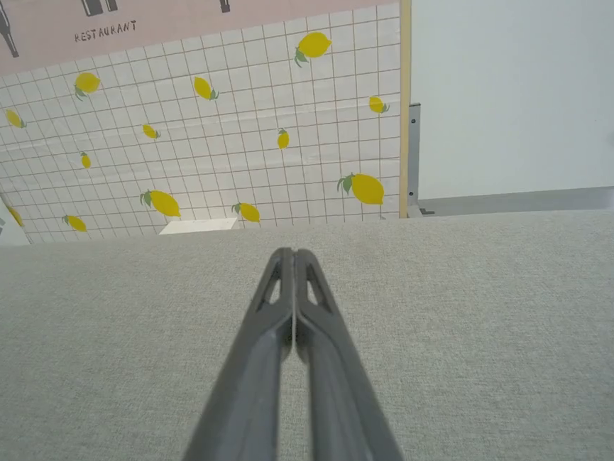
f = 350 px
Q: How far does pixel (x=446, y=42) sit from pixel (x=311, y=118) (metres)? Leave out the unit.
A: 0.395
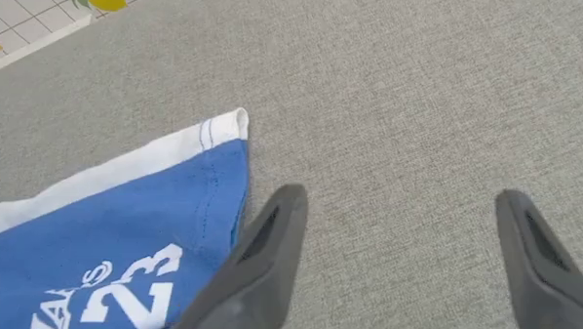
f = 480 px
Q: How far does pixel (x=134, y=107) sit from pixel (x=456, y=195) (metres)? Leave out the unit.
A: 0.194
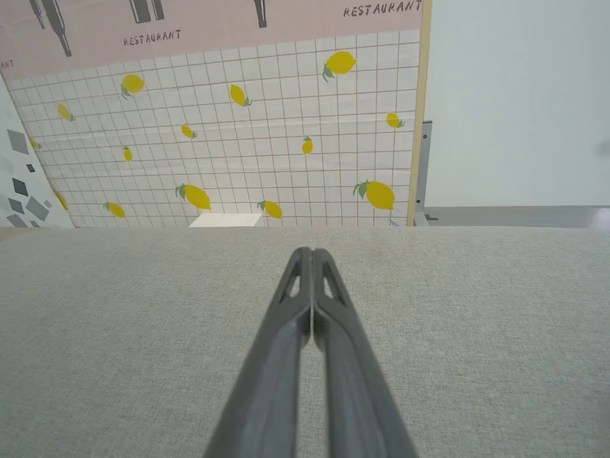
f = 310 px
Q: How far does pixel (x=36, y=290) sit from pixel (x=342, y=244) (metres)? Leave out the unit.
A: 0.372
